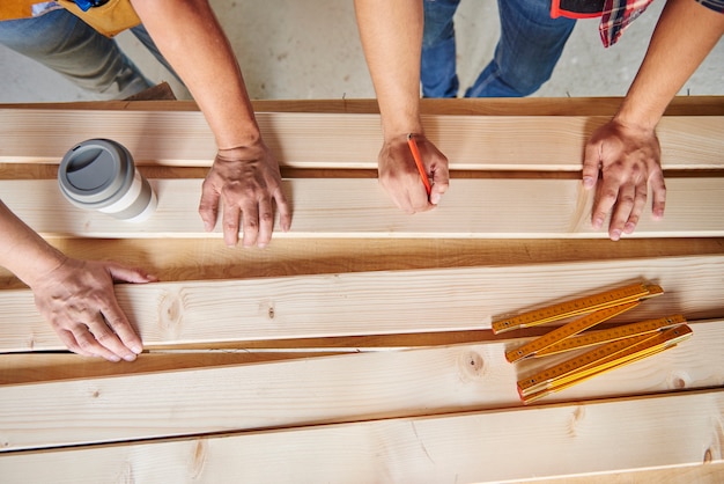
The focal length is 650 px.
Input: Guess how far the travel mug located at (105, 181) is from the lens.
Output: 0.784 m.
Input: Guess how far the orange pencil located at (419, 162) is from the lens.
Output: 0.845 m.
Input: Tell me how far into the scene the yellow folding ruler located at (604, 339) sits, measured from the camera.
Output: 0.835 m.
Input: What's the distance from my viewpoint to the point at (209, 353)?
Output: 0.857 m.
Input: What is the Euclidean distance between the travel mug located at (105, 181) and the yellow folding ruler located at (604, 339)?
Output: 0.657 m.
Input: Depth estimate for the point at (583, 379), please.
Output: 0.821 m.
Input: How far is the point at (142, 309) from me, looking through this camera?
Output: 0.850 m.
